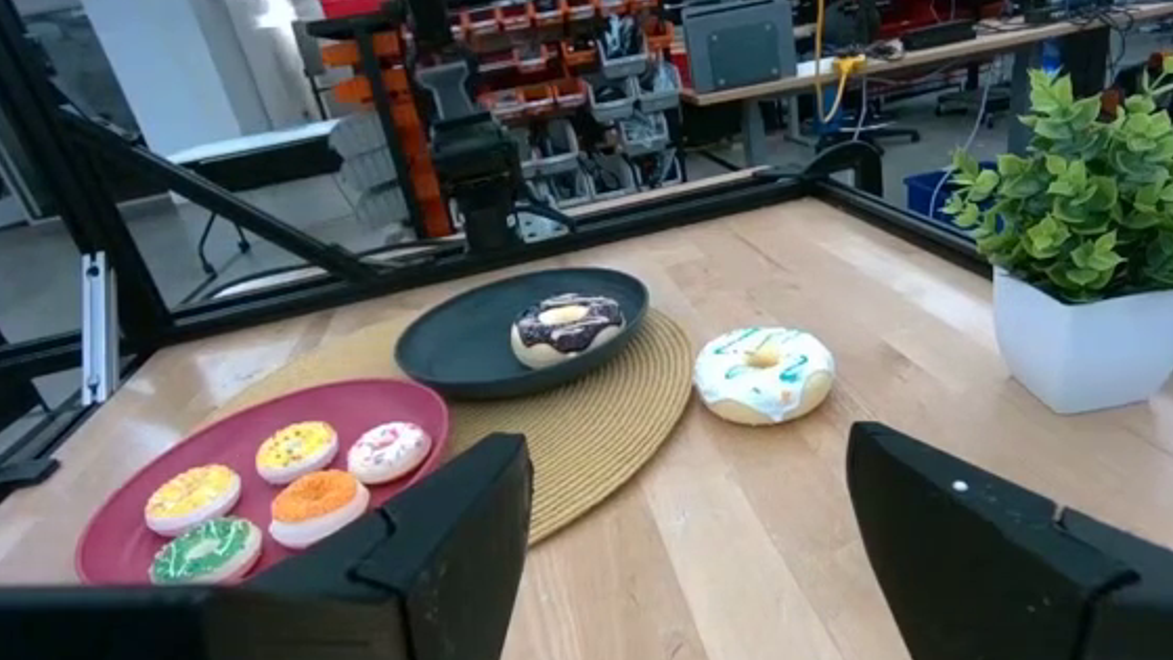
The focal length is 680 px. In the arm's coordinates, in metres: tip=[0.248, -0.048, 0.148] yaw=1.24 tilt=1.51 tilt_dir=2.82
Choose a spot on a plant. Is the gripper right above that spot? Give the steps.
Plant: at (1092, 216)
Spot straight below the gripper: below the image
Offset right in the image: about 0.197 m
Offset up in the image: about 0.211 m
Image right, in the arm's axes = (cos(yaw), sin(yaw)) = (cos(1.24), sin(1.24)) = (0.325, 0.946)
Image up, in the arm's axes = (-sin(yaw), cos(yaw)) = (-0.946, 0.325)
Move = offset right * image right + offset up * image up = 0.197 * (0.325, 0.946) + 0.211 * (-0.946, 0.325) = (-0.136, 0.255) m
Target = tip + move = (0.248, -0.048) + (-0.136, 0.255) = (0.112, 0.207) m
Distance to move = sqrt((-0.136)^2 + 0.255^2) = 0.289 m
Lined up (within 0.02 m)? 0.289 >= 0.02, so no
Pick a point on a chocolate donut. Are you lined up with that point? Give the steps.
Chocolate donut: at (570, 321)
Spot straight below the gripper: below the image
Offset right in the image: about -0.069 m
Offset up in the image: about 0.340 m
Image right, in the arm's axes = (cos(yaw), sin(yaw)) = (cos(1.24), sin(1.24)) = (0.325, 0.946)
Image up, in the arm's axes = (-sin(yaw), cos(yaw)) = (-0.946, 0.325)
Move = offset right * image right + offset up * image up = -0.069 * (0.325, 0.946) + 0.340 * (-0.946, 0.325) = (-0.344, 0.045) m
Target = tip + move = (0.248, -0.048) + (-0.344, 0.045) = (-0.096, -0.003) m
Distance to move = sqrt((-0.344)^2 + 0.045^2) = 0.347 m
Lined up (within 0.02 m)? 0.347 >= 0.02, so no
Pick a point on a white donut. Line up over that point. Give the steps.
White donut: at (765, 363)
Spot straight below the gripper: below the image
Offset right in the image: about 0.050 m
Offset up in the image: about 0.264 m
Image right, in the arm's axes = (cos(yaw), sin(yaw)) = (cos(1.24), sin(1.24)) = (0.325, 0.946)
Image up, in the arm's axes = (-sin(yaw), cos(yaw)) = (-0.946, 0.325)
Move = offset right * image right + offset up * image up = 0.050 * (0.325, 0.946) + 0.264 * (-0.946, 0.325) = (-0.233, 0.133) m
Target = tip + move = (0.248, -0.048) + (-0.233, 0.133) = (0.015, 0.085) m
Distance to move = sqrt((-0.233)^2 + 0.133^2) = 0.268 m
Lined up before moving (within 0.02 m)? 0.268 >= 0.02, so no
